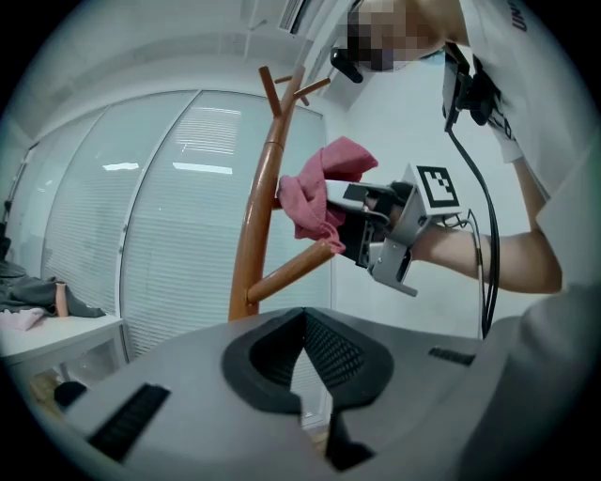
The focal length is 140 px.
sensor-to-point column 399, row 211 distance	5 inches
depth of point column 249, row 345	2 inches
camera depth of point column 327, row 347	3 inches
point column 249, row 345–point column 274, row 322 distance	1 inch
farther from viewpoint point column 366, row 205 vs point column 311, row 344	point column 366, row 205
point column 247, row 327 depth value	3 inches
